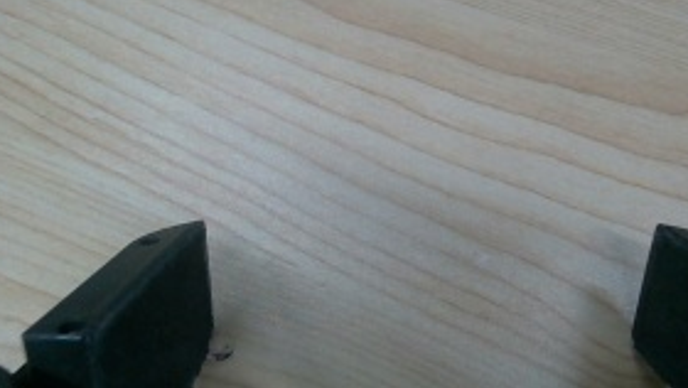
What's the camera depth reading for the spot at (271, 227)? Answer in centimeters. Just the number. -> 11.5
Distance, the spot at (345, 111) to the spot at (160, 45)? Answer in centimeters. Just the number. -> 5.3
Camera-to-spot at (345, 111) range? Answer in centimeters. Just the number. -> 12.9
